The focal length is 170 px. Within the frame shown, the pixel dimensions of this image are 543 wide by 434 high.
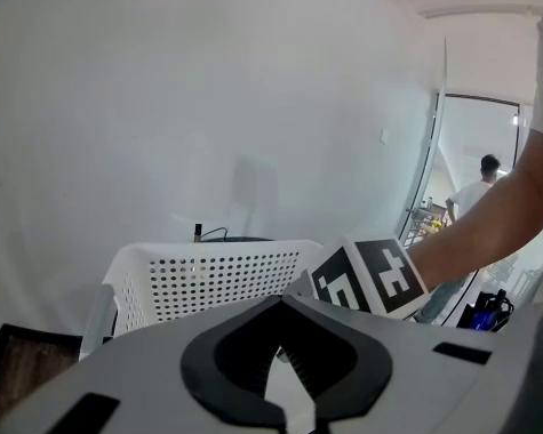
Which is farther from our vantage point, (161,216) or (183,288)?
(161,216)

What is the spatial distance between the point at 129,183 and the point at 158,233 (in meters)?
0.211

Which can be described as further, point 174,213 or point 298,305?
point 174,213

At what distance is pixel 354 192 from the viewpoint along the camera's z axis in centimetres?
102.3

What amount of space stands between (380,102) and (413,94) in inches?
22.41

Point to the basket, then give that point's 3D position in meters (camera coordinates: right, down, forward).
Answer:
(197,278), at (-0.127, 0.105, 0.275)

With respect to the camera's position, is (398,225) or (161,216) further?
(398,225)

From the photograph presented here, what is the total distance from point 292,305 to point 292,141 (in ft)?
2.398

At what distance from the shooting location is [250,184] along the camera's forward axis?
702 millimetres

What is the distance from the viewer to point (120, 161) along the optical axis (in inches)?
17.77

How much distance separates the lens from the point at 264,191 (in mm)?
742

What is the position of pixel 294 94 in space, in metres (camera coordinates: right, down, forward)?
(0.094, -0.522, 0.628)

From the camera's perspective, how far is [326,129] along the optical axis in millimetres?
765

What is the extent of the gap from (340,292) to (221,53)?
2.455ft

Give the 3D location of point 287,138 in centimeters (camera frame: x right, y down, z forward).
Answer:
(6.8, -33.8, 69.6)

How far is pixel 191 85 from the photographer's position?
1.511 ft

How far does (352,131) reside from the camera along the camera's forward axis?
0.842m

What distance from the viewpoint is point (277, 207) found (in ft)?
2.629
